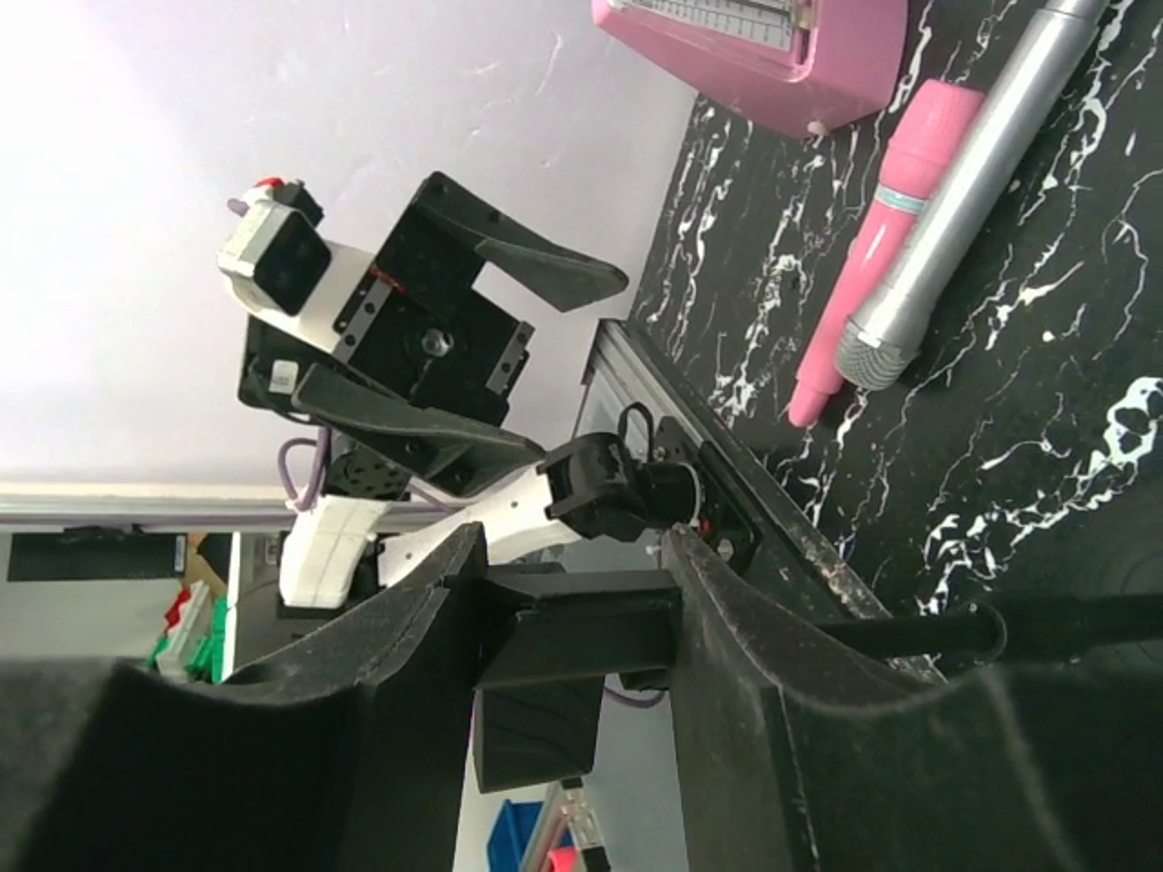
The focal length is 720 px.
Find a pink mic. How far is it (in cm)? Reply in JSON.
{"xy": [938, 117], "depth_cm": 40.0}
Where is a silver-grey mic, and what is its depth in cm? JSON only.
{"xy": [882, 336], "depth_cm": 42.7}
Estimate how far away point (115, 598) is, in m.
2.192
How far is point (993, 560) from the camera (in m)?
0.396
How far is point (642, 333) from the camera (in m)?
0.816
